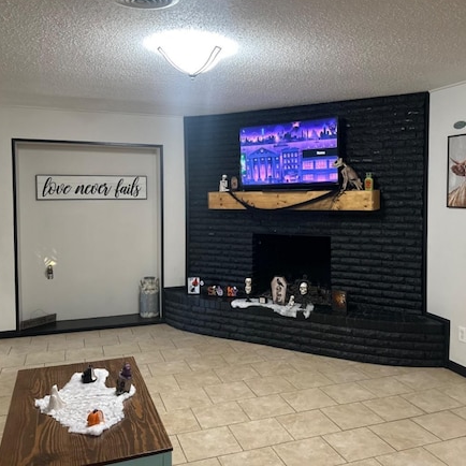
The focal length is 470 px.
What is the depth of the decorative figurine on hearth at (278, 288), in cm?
459.8
